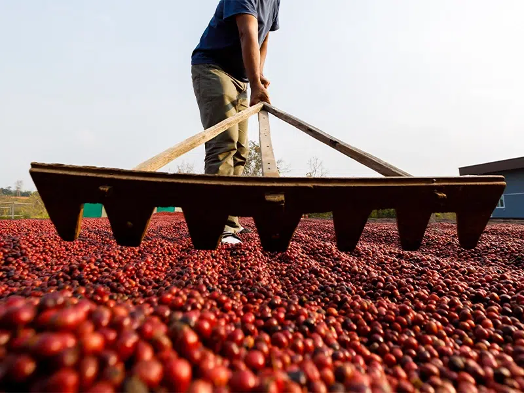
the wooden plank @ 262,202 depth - 53 cm
